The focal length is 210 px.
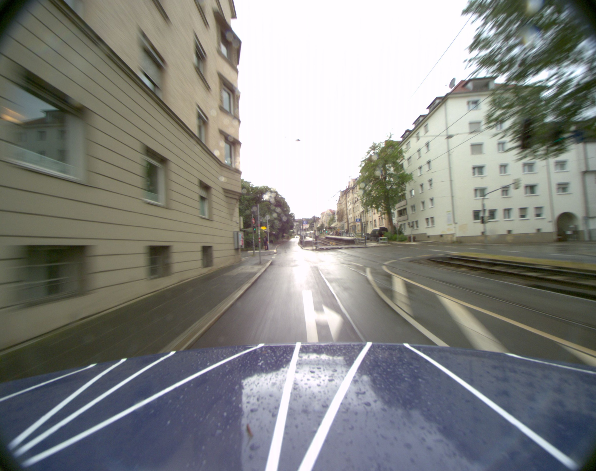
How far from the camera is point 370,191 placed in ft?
109

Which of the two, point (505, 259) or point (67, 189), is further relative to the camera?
point (505, 259)

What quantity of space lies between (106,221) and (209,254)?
199 inches

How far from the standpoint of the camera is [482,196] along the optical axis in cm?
2554

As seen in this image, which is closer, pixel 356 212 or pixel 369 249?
pixel 369 249

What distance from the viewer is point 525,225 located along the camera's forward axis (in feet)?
82.2

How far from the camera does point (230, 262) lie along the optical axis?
38.1ft

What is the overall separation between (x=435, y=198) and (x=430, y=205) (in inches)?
63.6

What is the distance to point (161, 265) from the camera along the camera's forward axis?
20.9 ft

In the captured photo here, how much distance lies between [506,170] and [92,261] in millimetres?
37420

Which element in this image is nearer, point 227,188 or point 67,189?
point 67,189

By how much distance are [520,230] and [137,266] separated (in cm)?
3646

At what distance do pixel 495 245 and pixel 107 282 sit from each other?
28.7 meters

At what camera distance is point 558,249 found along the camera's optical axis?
27110mm

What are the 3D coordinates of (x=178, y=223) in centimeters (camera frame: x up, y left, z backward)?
(47, 406, -702)

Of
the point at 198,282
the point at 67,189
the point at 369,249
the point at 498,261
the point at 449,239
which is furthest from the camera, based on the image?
the point at 449,239

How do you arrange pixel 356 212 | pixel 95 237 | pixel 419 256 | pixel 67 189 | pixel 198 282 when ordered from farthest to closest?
pixel 356 212 → pixel 419 256 → pixel 198 282 → pixel 95 237 → pixel 67 189

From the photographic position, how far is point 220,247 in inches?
411

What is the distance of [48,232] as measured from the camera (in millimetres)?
3449

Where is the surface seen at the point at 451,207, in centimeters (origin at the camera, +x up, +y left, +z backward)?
(388, -1930, -2661)

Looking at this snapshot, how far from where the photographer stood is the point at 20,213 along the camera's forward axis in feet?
10.2

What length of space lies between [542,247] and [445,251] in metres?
20.7

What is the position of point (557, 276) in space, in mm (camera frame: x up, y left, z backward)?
(-1260, -8464, -6844)
